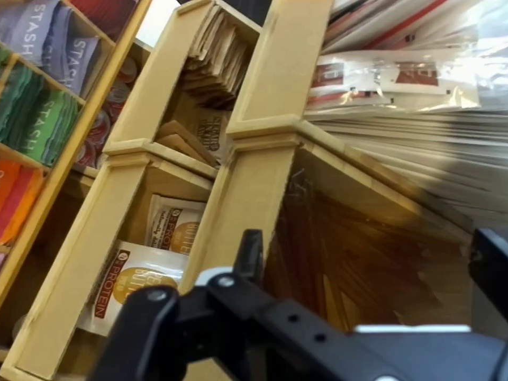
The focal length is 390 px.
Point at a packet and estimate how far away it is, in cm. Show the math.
Pixel: (174, 217)
Edge pixels: (170, 249), (178, 199)
Apparent span = sqrt((178 - 170)^2 + (249 - 199)^2) = 51 px
True span: about 4.3 cm
Depth = focal length * true span / apparent span = 390 * 4.3 / 51 = 32.9 cm
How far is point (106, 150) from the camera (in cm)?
30.0
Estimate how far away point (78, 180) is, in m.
0.349
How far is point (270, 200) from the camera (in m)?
0.206
